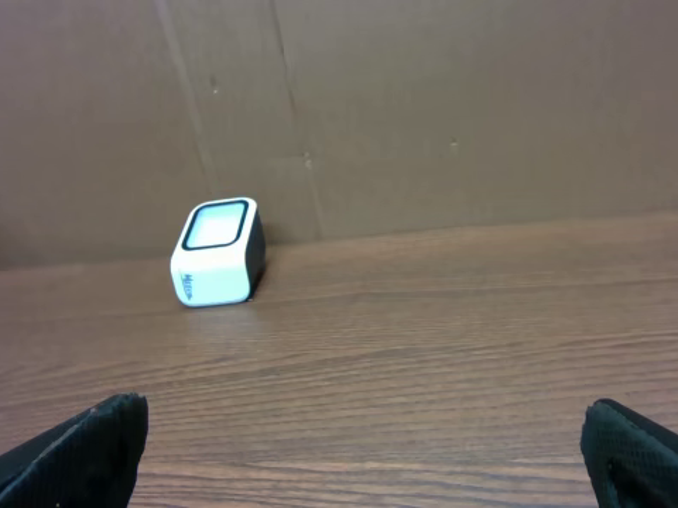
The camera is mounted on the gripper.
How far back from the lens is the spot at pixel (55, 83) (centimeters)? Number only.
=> 63.5
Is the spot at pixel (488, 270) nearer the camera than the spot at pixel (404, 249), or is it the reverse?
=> spot at pixel (488, 270)
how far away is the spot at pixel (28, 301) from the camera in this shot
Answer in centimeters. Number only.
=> 64.7
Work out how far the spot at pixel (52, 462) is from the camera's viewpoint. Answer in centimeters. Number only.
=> 7.2
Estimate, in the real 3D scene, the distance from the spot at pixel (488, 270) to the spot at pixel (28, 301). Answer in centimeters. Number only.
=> 60.8
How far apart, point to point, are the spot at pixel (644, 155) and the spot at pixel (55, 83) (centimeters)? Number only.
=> 76.6
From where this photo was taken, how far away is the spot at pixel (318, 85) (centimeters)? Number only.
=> 56.8
